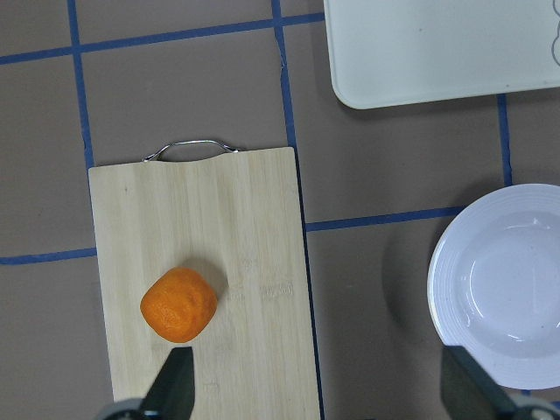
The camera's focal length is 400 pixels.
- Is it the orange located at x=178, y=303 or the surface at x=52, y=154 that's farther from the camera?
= surface at x=52, y=154
